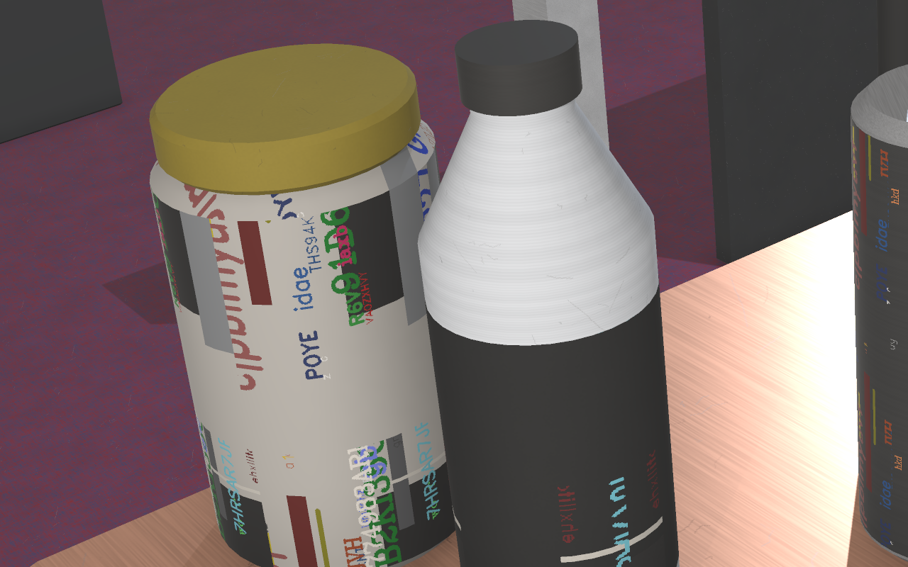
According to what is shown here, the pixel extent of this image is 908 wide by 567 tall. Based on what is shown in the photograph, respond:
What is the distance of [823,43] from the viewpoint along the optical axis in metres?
2.70

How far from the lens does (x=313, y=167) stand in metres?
0.52

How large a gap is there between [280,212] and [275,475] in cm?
8.2

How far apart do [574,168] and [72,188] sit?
2.83m

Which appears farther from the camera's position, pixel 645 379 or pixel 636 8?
pixel 636 8

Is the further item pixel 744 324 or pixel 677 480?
pixel 744 324

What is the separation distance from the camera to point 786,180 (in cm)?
275.1

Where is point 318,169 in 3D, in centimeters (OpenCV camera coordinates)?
(-3.5, -3.0, 52.3)

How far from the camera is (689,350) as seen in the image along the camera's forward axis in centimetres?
68.0

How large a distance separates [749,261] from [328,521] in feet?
0.75

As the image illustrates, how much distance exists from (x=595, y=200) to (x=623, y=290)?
2.3 centimetres

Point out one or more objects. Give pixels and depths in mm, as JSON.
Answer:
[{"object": "bottle", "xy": [545, 322], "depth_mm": 489}]

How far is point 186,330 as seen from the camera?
1.845 feet

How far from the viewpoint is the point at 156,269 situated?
294.5cm

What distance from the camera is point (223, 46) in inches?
147.79

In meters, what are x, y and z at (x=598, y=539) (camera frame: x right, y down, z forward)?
(0.037, 0.066, 0.520)

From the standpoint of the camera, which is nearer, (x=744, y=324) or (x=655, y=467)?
(x=655, y=467)

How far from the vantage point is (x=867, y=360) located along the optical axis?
1.774ft
